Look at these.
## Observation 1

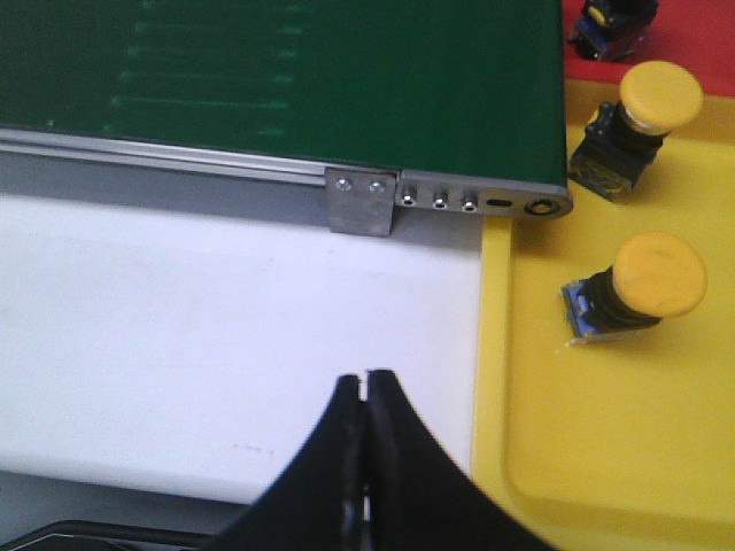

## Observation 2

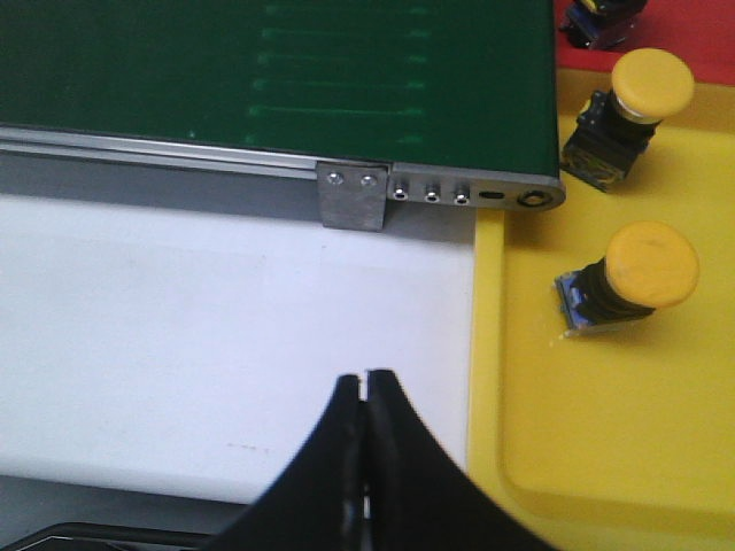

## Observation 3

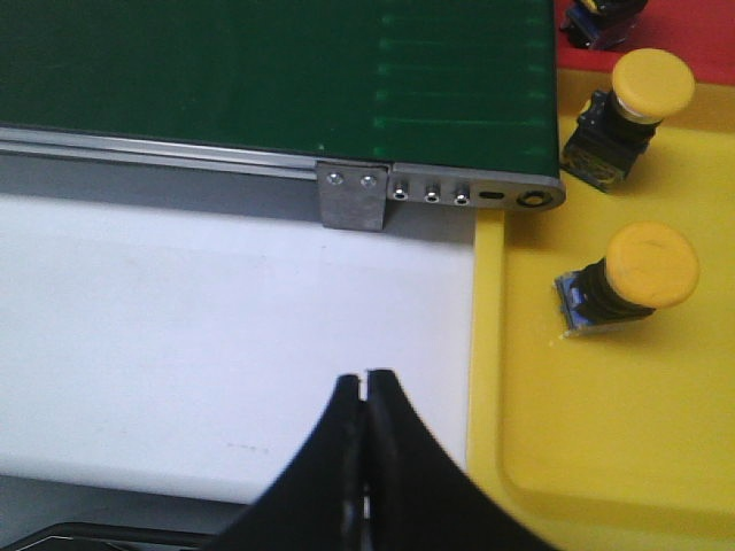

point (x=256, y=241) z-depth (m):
0.315
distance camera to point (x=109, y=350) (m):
0.292
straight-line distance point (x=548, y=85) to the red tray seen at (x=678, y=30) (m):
0.170
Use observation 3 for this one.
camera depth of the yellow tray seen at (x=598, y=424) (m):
0.286
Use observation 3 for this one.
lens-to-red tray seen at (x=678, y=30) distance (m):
0.375
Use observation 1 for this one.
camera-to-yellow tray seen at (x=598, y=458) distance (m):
0.280
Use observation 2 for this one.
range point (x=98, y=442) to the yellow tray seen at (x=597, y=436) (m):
0.245
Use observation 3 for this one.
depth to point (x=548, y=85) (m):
0.273
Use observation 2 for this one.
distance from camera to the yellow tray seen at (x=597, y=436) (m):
0.284
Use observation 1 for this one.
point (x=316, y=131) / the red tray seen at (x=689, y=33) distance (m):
0.281
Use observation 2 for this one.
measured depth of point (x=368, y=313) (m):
0.303
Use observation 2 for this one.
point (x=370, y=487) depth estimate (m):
0.093
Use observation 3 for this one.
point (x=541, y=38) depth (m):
0.282
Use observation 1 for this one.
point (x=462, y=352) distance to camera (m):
0.298
